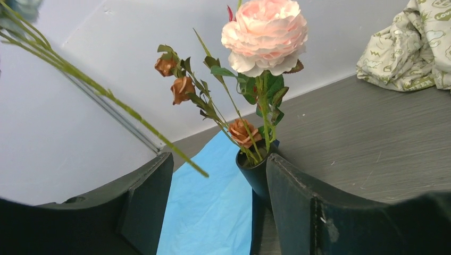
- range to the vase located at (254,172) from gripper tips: 9.1 inches
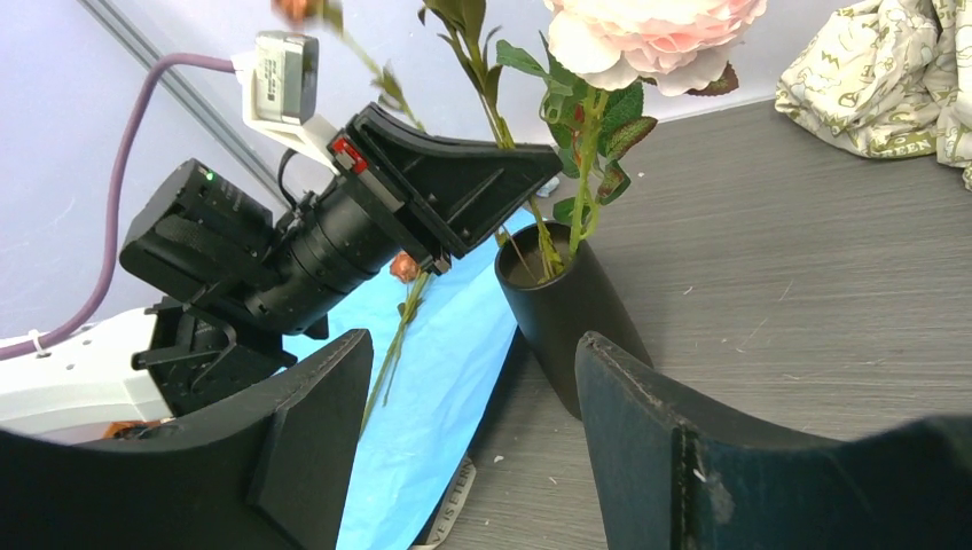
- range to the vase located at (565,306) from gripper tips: 8.8 inches
